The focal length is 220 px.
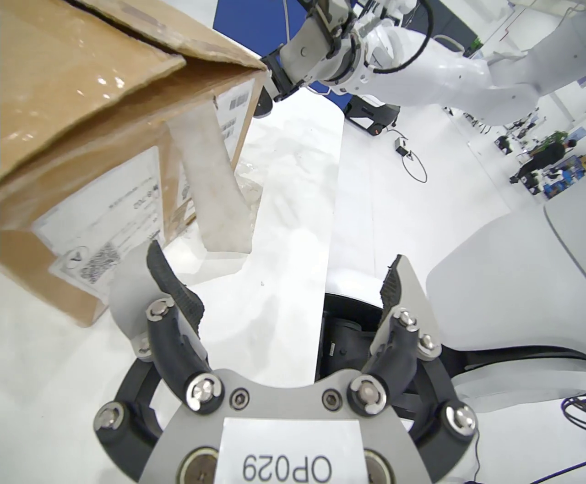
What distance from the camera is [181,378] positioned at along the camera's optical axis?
0.200 feet

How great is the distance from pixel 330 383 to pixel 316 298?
0.233m

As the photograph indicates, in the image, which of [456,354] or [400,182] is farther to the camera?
[400,182]

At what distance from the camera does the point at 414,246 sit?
169.2cm

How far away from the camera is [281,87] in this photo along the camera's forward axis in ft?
0.810

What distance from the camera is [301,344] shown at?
245 mm

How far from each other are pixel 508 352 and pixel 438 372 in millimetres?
311

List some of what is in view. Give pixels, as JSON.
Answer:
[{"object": "dangling clear tape strip", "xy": [215, 183]}]

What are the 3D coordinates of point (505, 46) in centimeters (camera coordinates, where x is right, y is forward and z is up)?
(553.1, 465.9, 501.3)

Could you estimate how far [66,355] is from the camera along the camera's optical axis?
16.1 cm

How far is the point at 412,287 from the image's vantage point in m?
0.101

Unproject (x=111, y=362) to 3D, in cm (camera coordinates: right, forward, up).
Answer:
(-14.4, 17.2, -9.5)

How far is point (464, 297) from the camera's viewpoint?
0.302 m

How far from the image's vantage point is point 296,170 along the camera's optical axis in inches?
16.46

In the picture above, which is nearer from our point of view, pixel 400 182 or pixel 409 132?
pixel 400 182

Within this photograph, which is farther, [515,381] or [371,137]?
[371,137]

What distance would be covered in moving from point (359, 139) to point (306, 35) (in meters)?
2.321

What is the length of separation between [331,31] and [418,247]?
1.837m
